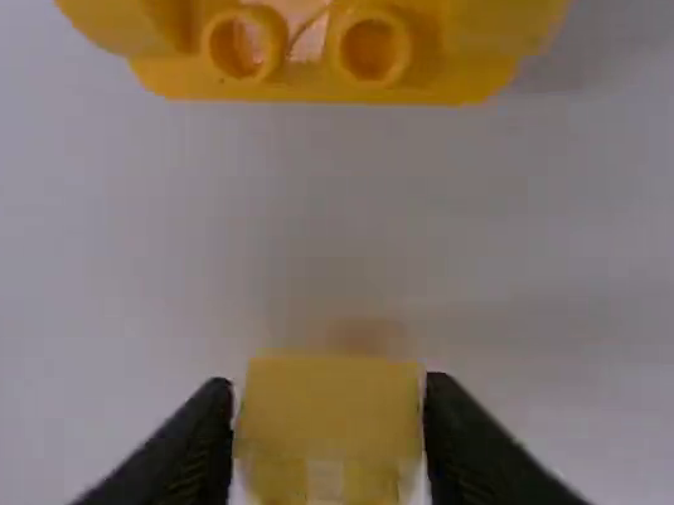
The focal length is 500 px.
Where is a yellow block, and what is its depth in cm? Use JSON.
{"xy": [329, 425], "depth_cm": 8.5}
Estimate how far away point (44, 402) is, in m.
0.14
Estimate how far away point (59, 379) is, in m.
0.14
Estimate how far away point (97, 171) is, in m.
0.10
